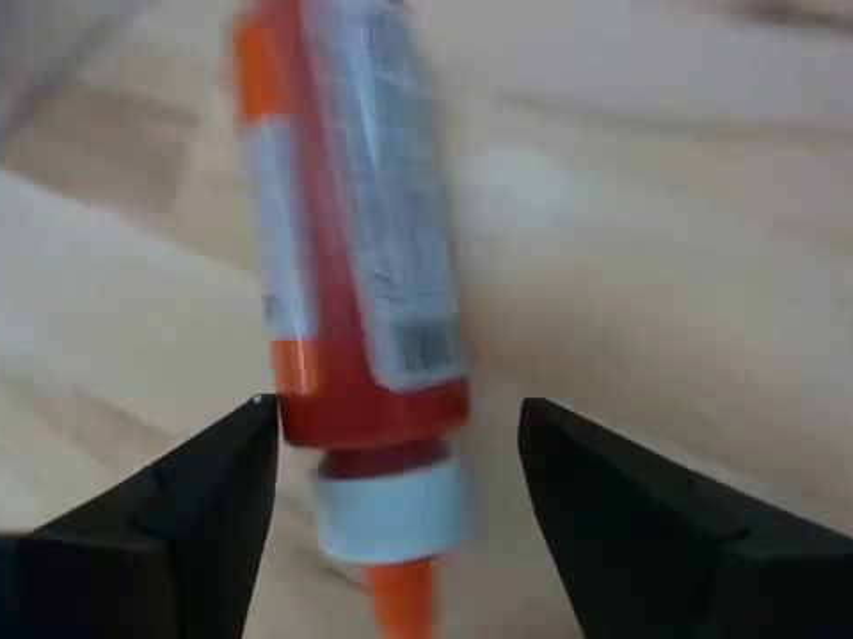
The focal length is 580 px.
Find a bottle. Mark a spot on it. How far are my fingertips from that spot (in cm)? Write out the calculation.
Where the fingertips would meet: at (405, 421), depth ≈ 10.9 cm
Bottle: at (359, 304), depth ≈ 10.0 cm
Ahead = object depth − fingertip depth = 10.0 − 10.9 = -0.9 cm
Right of the fingertips ≈ -0.9 cm
Down from the fingertips ≈ -2.2 cm
Straight-line distance = √(ahead² + right² + down²) = √((-0.9)² + (-0.9)² + (-2.2)²) = 2.5 cm
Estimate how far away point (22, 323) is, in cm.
15.6
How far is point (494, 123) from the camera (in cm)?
12.0
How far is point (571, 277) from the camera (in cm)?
11.6
